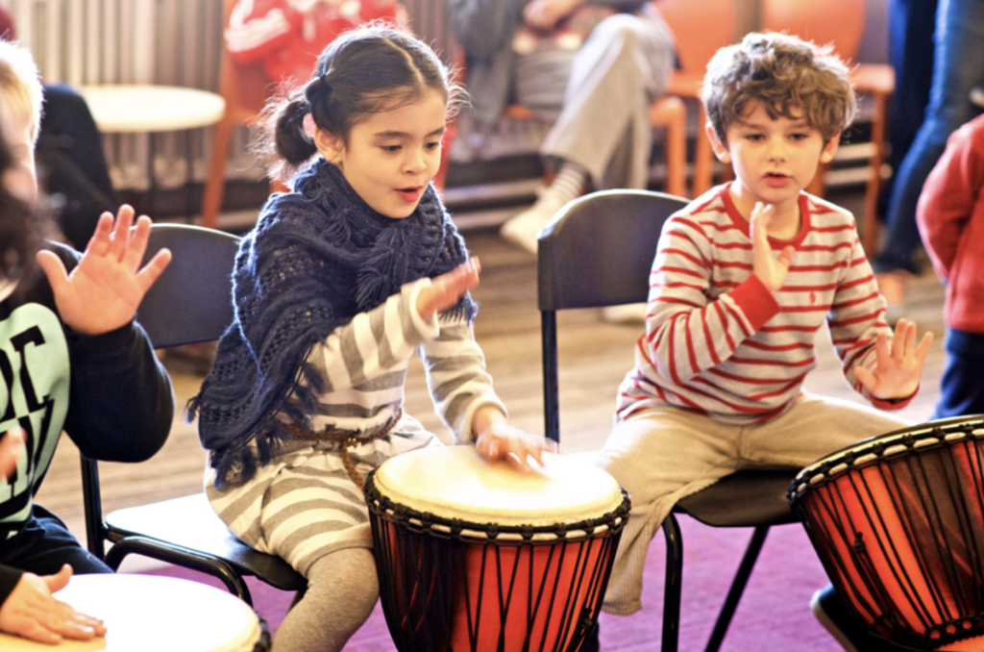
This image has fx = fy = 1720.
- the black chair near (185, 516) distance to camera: 6.3 feet
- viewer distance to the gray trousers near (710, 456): 6.8 feet
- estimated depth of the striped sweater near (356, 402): 6.3 feet
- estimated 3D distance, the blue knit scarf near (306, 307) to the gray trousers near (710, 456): 1.8 feet
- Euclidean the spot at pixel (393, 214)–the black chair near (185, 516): 1.3 feet
